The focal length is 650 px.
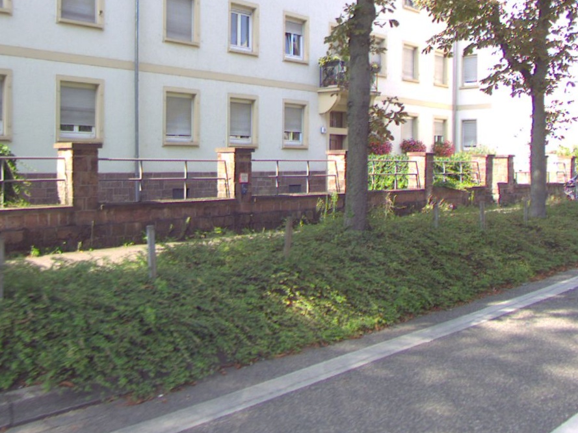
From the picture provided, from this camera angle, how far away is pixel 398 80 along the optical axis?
28.4 m

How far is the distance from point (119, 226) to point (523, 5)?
7.59m

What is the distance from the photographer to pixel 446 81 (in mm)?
31458

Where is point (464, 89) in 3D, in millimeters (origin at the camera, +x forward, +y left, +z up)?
(32481, -8151, 5854)

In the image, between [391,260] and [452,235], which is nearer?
[391,260]

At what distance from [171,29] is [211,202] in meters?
8.75

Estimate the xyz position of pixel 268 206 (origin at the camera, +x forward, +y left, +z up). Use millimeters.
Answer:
(13110, 436, 190)

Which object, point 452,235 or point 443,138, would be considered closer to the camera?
point 452,235

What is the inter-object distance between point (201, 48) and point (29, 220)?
1170 cm

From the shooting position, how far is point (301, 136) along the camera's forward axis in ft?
78.1

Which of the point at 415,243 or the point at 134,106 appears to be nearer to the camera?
the point at 415,243

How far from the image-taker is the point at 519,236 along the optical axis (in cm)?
1025

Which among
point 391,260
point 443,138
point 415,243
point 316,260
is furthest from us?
point 443,138

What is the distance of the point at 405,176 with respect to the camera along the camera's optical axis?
19622 millimetres

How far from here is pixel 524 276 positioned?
921cm

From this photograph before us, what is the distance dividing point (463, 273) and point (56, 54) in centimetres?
1171

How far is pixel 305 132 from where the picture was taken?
23.8m

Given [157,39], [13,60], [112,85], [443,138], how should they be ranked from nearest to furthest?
[13,60] < [112,85] < [157,39] < [443,138]

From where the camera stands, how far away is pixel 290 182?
23.1m

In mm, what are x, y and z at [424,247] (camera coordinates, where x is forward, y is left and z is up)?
(8296, -1588, -339)

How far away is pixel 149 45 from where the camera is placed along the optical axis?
1791 cm

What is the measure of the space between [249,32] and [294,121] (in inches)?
144

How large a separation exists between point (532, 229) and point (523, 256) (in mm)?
1148
